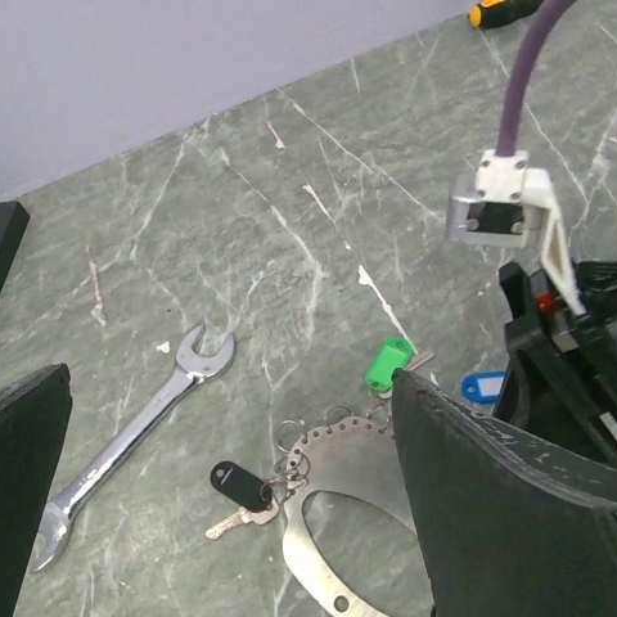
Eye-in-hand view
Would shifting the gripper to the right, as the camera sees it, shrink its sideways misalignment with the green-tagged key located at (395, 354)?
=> yes
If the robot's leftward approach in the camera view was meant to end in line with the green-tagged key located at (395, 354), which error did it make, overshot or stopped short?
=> overshot
